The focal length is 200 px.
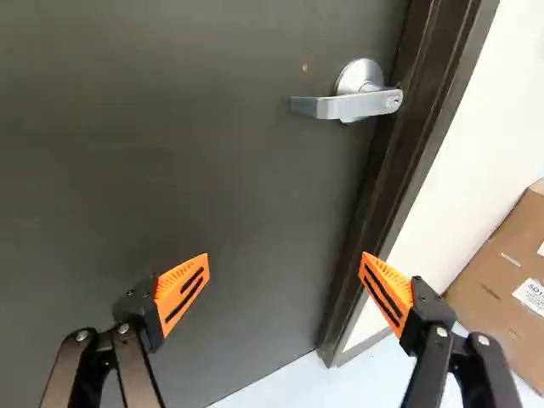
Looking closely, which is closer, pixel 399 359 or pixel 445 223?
pixel 445 223

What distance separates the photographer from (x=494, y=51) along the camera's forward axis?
267mm

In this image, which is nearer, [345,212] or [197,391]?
[345,212]

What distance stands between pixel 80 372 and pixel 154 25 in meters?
0.256

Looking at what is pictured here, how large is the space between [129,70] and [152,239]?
7.88 inches

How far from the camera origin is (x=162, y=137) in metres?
0.224

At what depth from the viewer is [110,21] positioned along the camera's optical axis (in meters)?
0.163

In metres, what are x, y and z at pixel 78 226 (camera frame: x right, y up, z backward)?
(-0.238, -0.016, -0.236)

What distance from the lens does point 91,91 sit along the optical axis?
0.181 meters

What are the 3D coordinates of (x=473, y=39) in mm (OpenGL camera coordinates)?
(227, 203, -222)

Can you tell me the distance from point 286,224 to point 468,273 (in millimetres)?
977

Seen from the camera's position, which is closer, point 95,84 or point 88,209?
point 95,84

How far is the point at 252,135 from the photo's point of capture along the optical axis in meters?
0.265

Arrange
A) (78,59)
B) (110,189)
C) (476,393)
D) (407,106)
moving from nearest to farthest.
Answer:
(476,393) → (78,59) → (110,189) → (407,106)

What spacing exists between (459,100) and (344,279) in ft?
1.418

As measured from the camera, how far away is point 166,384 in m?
0.503

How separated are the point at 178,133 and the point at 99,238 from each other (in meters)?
0.168

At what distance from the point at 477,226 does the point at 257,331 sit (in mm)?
756

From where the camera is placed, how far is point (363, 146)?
14.03 inches

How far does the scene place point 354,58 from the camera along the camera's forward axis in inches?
10.50

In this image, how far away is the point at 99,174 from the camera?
21.8 cm

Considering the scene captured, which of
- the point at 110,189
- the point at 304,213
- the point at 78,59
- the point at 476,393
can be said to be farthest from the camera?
the point at 304,213

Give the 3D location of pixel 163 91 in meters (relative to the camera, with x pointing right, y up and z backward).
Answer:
(-0.118, 0.124, -0.204)
